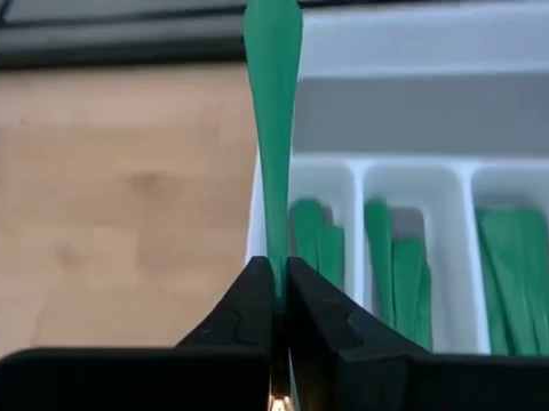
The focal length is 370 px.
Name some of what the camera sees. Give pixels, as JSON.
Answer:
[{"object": "smooth green handle", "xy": [273, 69]}]

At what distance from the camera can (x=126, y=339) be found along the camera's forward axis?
243 millimetres

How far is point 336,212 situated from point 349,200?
0.02 meters

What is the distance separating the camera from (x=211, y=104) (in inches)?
12.50

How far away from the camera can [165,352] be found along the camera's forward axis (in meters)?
0.03

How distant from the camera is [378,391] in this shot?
0.05 metres

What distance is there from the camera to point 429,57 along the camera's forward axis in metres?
0.30

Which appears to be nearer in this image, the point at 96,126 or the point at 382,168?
the point at 382,168

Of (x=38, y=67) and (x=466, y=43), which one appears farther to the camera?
(x=38, y=67)

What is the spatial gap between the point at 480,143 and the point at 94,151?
305 millimetres

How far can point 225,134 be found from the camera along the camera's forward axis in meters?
0.30

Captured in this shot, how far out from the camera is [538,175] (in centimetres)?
23.0

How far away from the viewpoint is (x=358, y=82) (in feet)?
1.00

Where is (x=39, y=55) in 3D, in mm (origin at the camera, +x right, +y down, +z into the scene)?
(-233, -149, 346)

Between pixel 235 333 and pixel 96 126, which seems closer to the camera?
pixel 235 333

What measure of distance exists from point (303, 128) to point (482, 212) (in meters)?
0.13

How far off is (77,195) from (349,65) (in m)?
0.25

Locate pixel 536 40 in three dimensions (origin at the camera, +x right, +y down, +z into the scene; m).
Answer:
(0.191, -0.121, 0.287)
